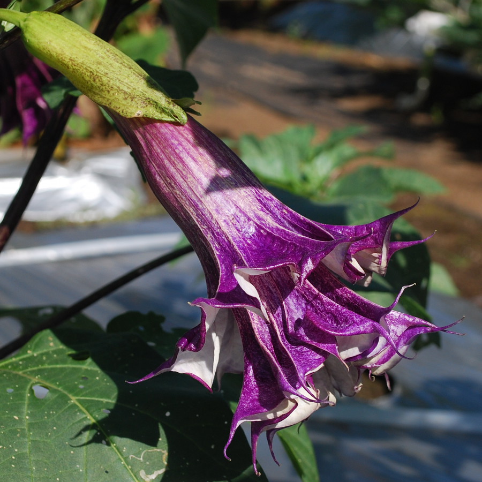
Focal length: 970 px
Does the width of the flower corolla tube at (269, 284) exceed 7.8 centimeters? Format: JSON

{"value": true}

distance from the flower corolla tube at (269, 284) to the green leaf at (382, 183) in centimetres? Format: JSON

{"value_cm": 34}

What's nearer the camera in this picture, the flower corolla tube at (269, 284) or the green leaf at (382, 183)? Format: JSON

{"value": "flower corolla tube"}

